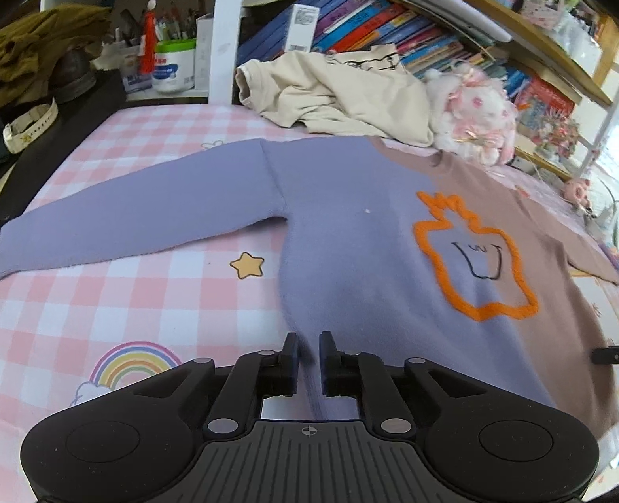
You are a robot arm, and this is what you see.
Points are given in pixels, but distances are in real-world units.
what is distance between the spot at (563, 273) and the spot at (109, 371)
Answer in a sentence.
The Euclidean distance from the spot at (563, 273) to the spot at (109, 371) measures 19.4 inches.
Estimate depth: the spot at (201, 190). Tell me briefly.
The spot at (201, 190) is at a depth of 10.1 inches.
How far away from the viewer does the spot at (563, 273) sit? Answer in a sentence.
From where the picture was taken, the spot at (563, 273) is about 11.4 inches away.
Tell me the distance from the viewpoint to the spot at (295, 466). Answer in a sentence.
From the lens, the spot at (295, 466) is about 1.8 inches away.
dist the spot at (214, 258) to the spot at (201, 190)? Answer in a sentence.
The direct distance between the spot at (214, 258) and the spot at (201, 190) works out to 3.1 inches.
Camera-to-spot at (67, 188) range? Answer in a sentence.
The distance between the camera and the spot at (67, 188) comes out to 9.5 inches.
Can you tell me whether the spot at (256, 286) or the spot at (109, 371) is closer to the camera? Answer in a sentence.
In the comparison between the spot at (256, 286) and the spot at (109, 371), the closer to the camera is the spot at (109, 371).
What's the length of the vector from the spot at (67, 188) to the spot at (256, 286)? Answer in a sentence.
The straight-line distance between the spot at (67, 188) and the spot at (256, 286) is 10.0 inches.
